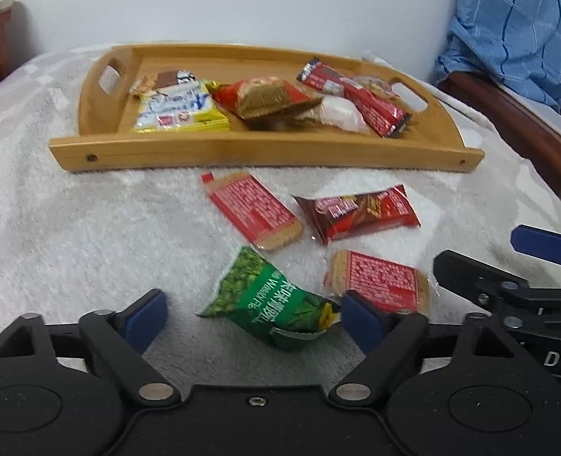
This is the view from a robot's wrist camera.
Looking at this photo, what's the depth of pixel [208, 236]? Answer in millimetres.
194 mm
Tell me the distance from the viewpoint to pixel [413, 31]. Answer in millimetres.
642 mm
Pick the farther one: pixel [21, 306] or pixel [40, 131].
Pixel [40, 131]
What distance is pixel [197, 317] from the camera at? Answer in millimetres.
160 mm
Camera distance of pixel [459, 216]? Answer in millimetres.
255 mm
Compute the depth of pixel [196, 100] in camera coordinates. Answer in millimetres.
239 mm
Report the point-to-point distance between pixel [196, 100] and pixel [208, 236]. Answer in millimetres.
114 mm
